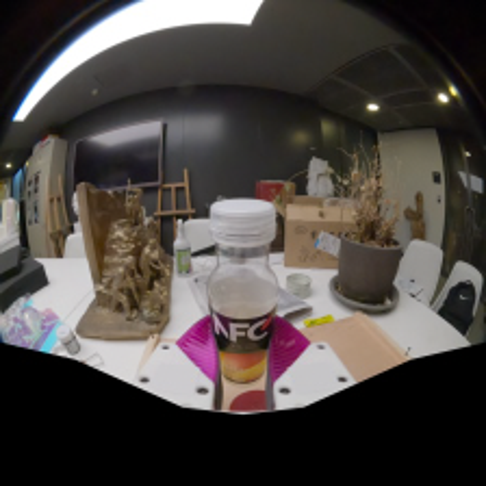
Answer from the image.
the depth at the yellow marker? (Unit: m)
approximately 0.447 m
